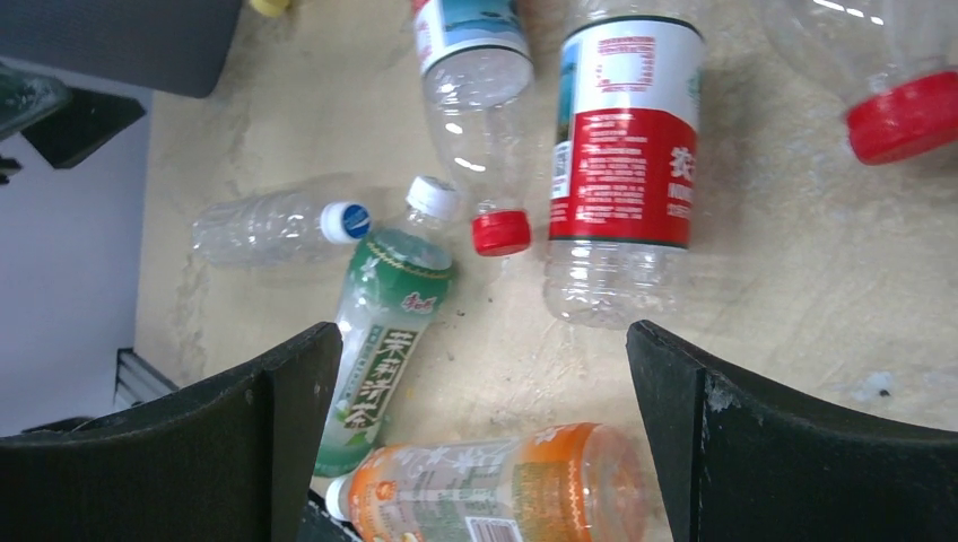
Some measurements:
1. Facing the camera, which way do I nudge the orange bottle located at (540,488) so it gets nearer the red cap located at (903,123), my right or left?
left
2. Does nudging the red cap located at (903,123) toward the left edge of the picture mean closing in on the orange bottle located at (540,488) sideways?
yes
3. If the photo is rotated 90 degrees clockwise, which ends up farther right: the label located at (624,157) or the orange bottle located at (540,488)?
the label
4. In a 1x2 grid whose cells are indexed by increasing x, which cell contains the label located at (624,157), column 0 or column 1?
column 1
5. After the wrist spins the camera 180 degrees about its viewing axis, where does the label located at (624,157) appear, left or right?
left
